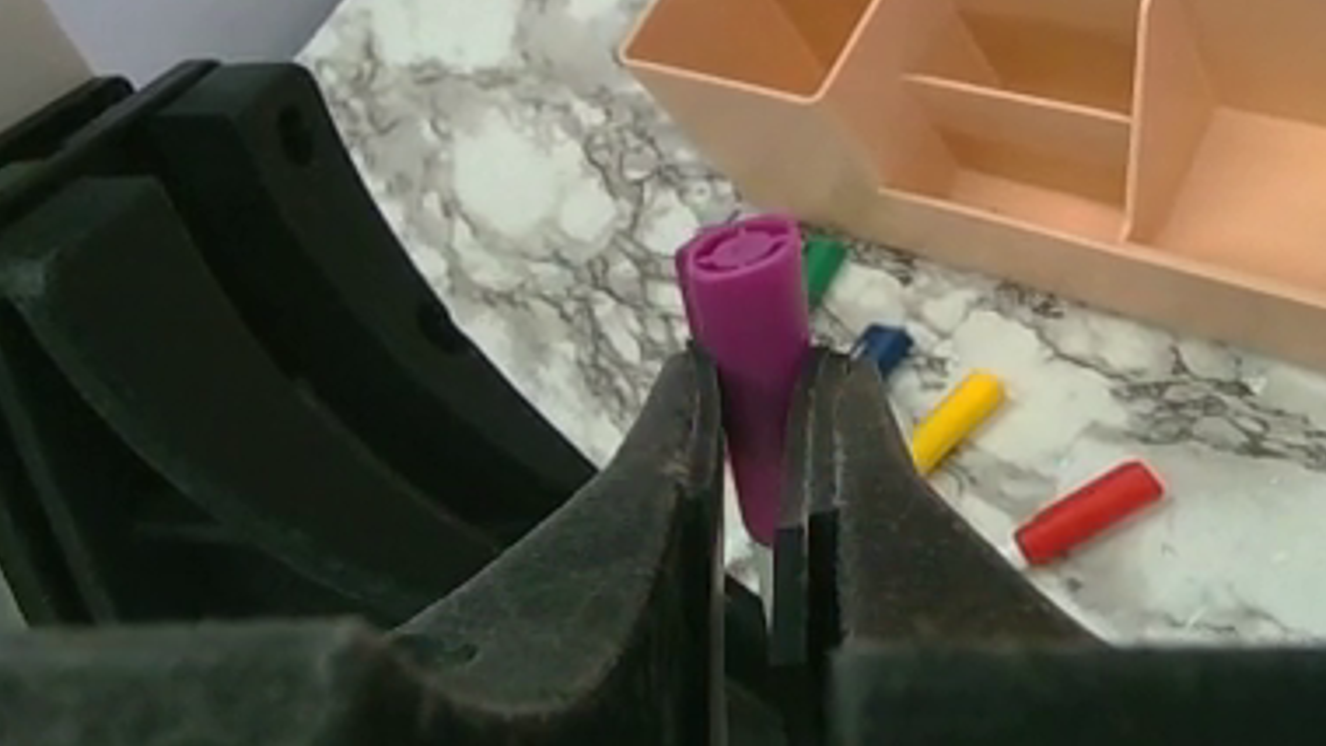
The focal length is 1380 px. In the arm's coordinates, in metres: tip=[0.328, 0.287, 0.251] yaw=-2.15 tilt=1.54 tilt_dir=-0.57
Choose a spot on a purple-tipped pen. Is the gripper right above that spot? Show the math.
Purple-tipped pen: pixel (739, 274)
Going straight down, the gripper lands at: (772, 382)
Gap right in the picture ~ 0.006 m (measured parallel to the ground, though from here the point appears left of the landing spot)
Gap up in the picture ~ 0.002 m
Picture right, in the arm's axes = (cos(yaw), sin(yaw)) = (cos(-2.15), sin(-2.15)) = (-0.547, -0.837)
Picture up, in the arm's axes = (-sin(yaw), cos(yaw)) = (0.837, -0.547)
Move = gap right * picture right + gap up * picture up = 0.006 * (-0.547, -0.837) + 0.002 * (0.837, -0.547) = (-0.002, -0.006) m
Goal = tip + move = (0.328, 0.287) + (-0.002, -0.006) = (0.326, 0.281) m
Length of the move = sqrt((-0.002)**2 + (-0.006)**2) = 0.006 m
Lined up (within 0.02 m)? 0.006 < 0.02, so yes
